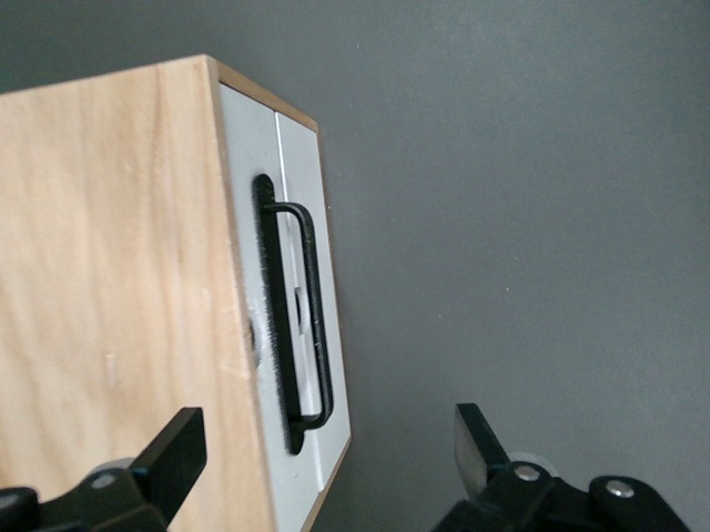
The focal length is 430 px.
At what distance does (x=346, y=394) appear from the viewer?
472 millimetres

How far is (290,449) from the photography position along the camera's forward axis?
1.000 ft

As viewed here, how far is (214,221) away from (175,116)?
0.06m

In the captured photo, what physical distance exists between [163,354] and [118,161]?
0.12 metres

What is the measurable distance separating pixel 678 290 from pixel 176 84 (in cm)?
44.3

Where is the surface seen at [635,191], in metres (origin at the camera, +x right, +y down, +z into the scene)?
(0.253, -0.073, 0.389)

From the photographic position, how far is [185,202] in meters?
0.25

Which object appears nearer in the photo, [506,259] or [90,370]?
[90,370]

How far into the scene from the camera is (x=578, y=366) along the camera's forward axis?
1.375 feet

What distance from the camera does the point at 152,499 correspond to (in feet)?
0.35

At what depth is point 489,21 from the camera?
1.301 feet

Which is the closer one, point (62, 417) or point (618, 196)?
point (62, 417)

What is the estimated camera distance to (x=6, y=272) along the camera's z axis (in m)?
0.29

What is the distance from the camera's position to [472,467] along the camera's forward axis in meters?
0.13

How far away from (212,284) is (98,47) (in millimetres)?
410

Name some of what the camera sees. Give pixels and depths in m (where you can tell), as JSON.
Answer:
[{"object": "drawer", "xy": [287, 200]}, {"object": "handle", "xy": [314, 290], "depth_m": 0.302}]

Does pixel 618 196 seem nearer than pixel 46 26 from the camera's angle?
Yes

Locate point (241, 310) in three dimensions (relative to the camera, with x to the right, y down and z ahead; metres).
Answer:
(-0.070, 0.024, 0.256)
